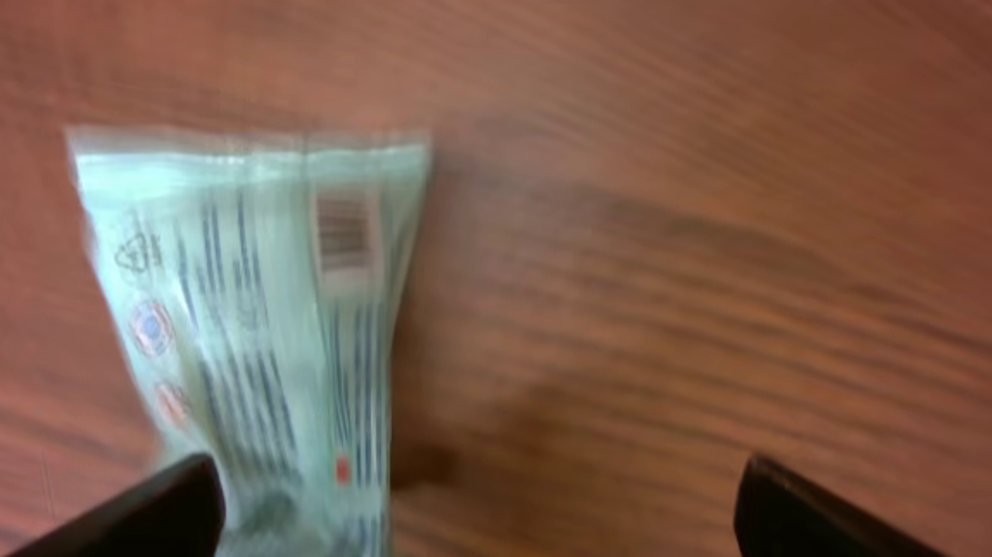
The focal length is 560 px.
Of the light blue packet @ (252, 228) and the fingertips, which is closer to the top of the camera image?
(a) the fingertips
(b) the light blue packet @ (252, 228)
(b) the light blue packet @ (252, 228)
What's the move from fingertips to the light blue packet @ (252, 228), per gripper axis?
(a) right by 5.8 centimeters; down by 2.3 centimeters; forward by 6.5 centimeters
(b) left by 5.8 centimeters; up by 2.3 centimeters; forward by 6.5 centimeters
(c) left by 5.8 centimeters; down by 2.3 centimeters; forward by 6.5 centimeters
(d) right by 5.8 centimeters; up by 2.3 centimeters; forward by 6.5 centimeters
(b) left by 5.8 centimeters; up by 2.3 centimeters; forward by 6.5 centimeters
